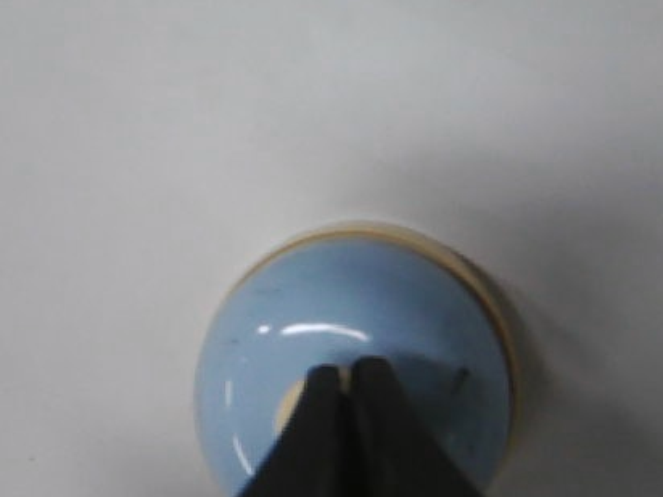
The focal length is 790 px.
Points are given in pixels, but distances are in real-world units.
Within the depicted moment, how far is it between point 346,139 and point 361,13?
2.5 cm

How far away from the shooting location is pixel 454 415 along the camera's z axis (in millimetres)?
128

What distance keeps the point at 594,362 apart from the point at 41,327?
0.111m

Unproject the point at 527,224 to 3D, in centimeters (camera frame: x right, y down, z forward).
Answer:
(3.8, -0.5, 15.1)

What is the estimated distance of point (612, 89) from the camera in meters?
0.147

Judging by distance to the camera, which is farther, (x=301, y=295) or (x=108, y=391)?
(x=108, y=391)

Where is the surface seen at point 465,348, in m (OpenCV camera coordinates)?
(0.022, 0.016, 0.129)

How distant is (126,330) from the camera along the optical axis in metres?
0.162

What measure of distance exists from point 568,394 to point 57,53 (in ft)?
0.402

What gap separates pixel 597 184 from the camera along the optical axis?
14.8 cm

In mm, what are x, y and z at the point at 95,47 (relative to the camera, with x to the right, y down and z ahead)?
(-48, -41, 160)

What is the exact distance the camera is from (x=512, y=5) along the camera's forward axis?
14.8 centimetres

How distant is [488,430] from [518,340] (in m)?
0.026

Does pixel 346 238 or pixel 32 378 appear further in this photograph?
pixel 32 378

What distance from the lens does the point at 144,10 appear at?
158 mm

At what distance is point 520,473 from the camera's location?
154 millimetres

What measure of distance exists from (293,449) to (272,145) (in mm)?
79

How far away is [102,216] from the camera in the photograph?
0.162m

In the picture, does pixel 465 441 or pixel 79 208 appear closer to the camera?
pixel 465 441

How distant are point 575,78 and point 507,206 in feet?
0.090

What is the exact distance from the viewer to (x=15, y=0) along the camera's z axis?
0.162 metres
